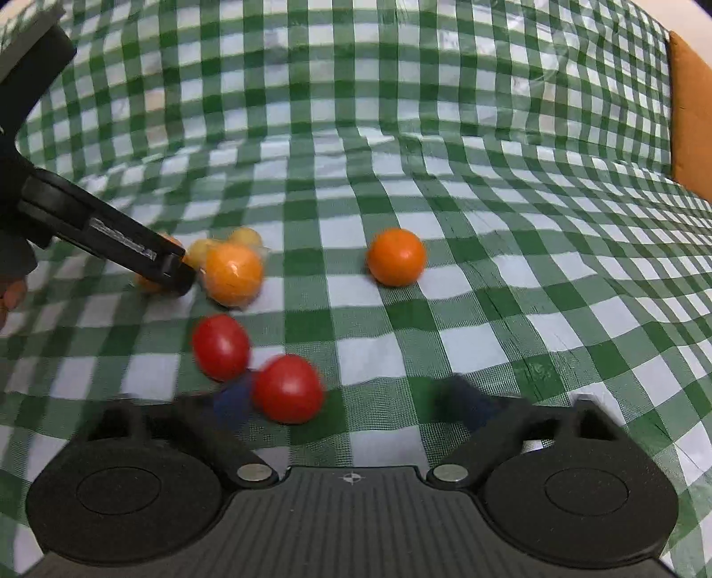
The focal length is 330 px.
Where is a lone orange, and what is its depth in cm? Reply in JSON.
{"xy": [396, 257], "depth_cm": 19.5}
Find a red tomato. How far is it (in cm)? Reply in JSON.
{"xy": [288, 388], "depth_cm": 12.8}
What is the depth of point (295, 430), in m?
0.13
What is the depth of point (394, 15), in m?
0.33
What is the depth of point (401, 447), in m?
0.13
